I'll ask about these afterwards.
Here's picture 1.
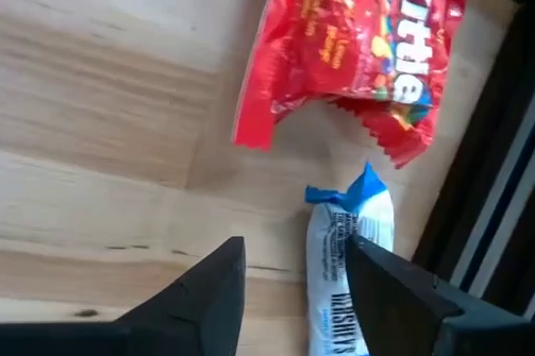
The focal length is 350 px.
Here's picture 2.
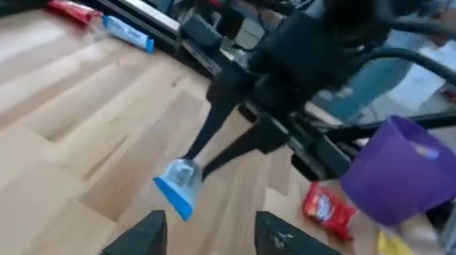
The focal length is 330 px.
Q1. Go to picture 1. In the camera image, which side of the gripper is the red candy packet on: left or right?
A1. Right

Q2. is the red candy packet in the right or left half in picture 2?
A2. Right

